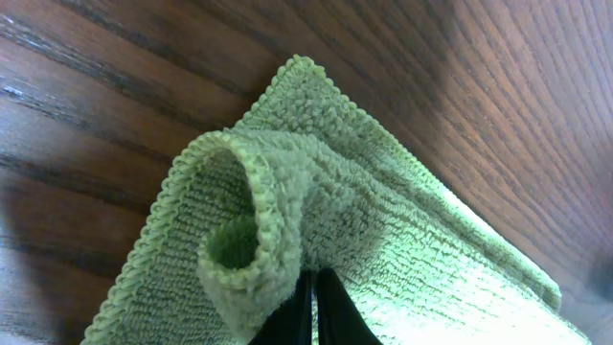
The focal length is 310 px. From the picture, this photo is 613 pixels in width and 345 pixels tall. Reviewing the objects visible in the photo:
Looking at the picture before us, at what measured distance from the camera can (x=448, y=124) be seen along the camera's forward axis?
0.355 ft

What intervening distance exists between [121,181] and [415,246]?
0.09 metres

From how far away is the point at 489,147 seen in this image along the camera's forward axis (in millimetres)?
126

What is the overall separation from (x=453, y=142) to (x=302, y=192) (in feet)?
0.23

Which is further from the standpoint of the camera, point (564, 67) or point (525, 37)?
point (564, 67)

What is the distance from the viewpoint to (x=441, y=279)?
0.12m

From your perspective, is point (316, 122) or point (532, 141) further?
point (532, 141)

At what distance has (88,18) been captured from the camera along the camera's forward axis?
5.2 cm

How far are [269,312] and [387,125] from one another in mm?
61

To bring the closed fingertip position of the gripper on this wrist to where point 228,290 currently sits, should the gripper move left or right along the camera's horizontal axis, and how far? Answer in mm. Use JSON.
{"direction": "left", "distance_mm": 17}

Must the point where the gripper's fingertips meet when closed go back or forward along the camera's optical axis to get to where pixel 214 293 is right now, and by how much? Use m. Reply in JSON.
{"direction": "back", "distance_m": 0.022}

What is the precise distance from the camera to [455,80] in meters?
0.10

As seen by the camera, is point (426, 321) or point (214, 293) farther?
point (426, 321)

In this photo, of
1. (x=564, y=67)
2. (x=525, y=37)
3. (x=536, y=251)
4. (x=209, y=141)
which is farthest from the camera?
(x=536, y=251)

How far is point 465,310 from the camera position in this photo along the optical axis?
0.465 ft

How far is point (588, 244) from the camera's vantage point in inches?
9.71

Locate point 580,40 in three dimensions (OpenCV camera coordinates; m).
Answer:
(0.117, -0.057, 0.132)

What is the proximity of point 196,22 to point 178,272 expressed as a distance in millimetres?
55

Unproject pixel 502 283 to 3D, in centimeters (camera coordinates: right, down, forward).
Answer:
(9.6, 5.5, 15.2)

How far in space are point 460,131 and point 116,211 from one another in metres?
0.11

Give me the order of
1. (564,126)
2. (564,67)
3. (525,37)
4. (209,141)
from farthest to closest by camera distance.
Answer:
(564,126), (564,67), (525,37), (209,141)

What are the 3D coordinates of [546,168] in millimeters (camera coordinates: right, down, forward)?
(123, -2, 160)

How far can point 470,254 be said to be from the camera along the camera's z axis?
0.435ft

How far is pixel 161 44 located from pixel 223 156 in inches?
0.96

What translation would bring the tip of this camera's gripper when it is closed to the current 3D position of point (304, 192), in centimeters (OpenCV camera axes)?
(0.0, -2.9, -2.2)

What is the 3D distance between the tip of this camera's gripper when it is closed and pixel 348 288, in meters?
0.01

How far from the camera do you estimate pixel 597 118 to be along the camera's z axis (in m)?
0.17
